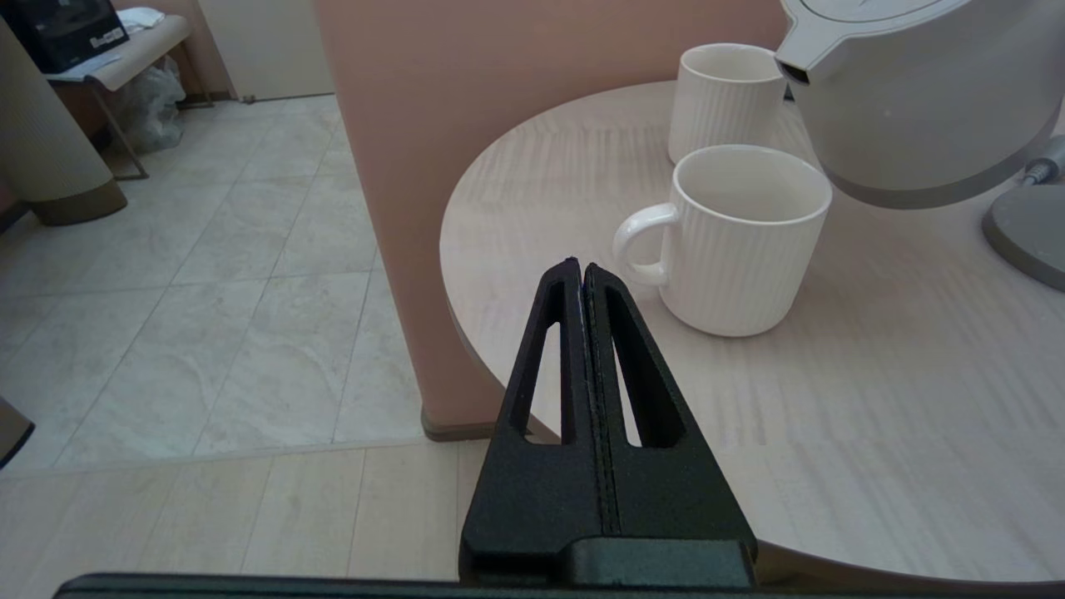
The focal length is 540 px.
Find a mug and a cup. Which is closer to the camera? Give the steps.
Mug: pixel (740, 241), depth ≈ 29.3 cm
Cup: pixel (721, 101), depth ≈ 43.4 cm
Depths: 29.3 < 43.4
Answer: mug
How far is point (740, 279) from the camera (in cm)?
30.9
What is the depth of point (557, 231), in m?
0.434
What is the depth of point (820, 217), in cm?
29.1
